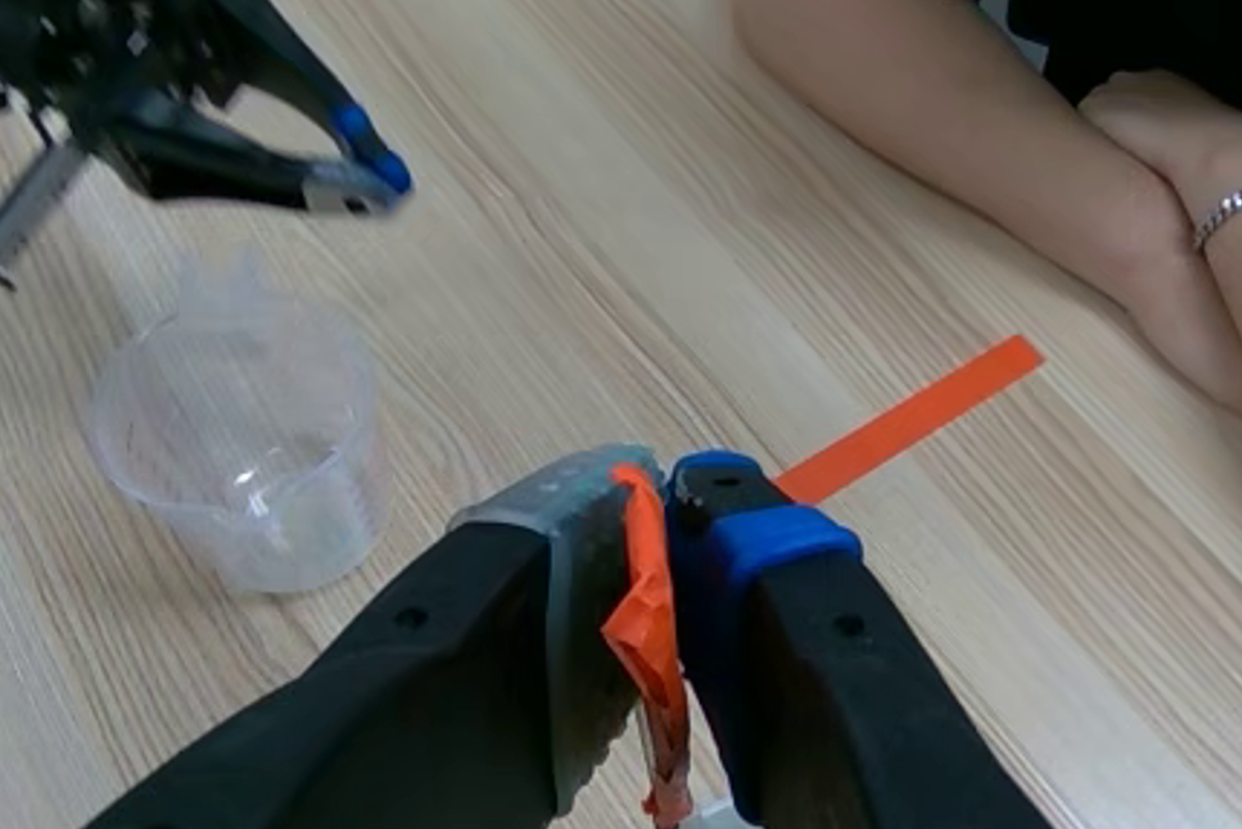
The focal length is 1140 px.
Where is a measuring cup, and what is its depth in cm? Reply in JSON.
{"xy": [232, 417], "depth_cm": 45.3}
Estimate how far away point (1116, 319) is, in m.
0.544
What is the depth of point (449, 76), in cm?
59.5
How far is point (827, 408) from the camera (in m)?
0.508
